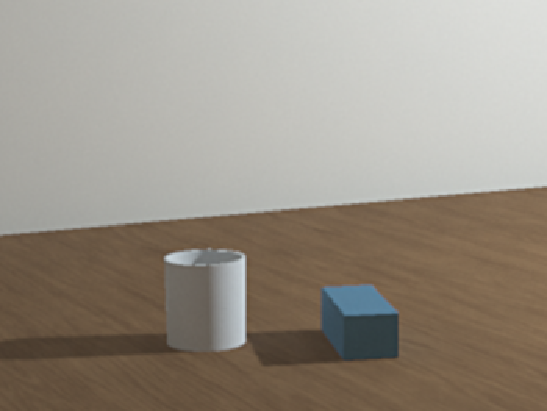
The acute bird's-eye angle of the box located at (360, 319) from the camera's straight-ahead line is 8 deg.
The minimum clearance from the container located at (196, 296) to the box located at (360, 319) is 0.05 meters.
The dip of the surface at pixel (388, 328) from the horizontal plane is 90 deg.
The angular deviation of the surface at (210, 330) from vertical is 1 deg.
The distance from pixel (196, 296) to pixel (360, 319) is 0.10 meters.
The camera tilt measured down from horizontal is 9 deg.
